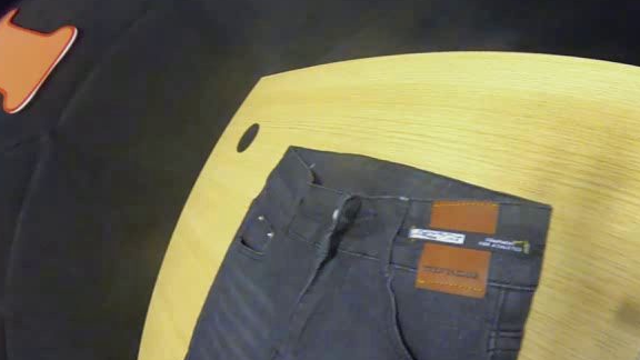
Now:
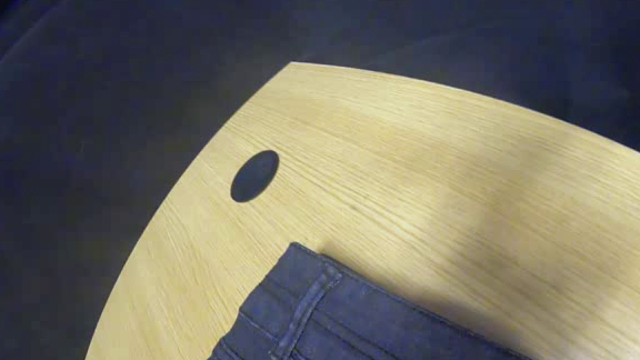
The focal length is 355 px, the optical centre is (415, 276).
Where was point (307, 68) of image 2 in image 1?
[275, 76]
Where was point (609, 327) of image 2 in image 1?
[389, 125]
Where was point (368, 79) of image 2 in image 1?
[302, 72]
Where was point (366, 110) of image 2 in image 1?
[300, 88]
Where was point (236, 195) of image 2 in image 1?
[239, 149]
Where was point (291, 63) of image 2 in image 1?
[262, 77]
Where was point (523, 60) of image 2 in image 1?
[421, 33]
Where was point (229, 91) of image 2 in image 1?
[227, 101]
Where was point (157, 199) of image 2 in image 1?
[195, 174]
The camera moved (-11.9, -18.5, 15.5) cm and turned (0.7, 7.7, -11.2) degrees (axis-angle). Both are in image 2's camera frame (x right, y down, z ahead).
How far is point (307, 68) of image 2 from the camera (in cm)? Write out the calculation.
Same point in image 1: (275, 76)
Lens distortion: too large to triangulate
Estimated depth ≈ 32.8 cm
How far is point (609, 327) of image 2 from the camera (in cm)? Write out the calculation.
Same point in image 1: (389, 125)
Lens distortion: too large to triangulate
Estimated depth ≈ 14.0 cm
